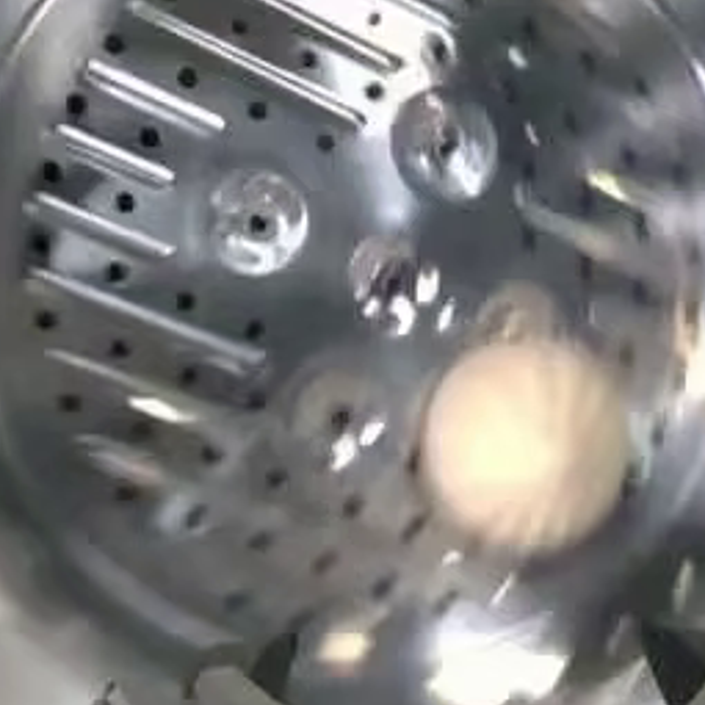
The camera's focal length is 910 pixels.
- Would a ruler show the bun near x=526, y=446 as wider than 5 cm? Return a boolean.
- True
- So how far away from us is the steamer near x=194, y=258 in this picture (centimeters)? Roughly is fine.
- 31 cm
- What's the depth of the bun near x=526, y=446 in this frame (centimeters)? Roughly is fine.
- 29 cm
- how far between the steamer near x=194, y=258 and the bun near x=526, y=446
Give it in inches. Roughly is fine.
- 5 in
